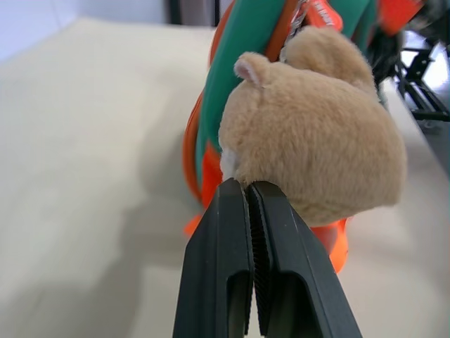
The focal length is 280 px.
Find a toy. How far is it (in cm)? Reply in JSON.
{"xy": [316, 144], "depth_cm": 9.5}
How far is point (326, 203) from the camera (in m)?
0.101
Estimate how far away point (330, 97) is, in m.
0.099
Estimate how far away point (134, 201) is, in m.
0.293
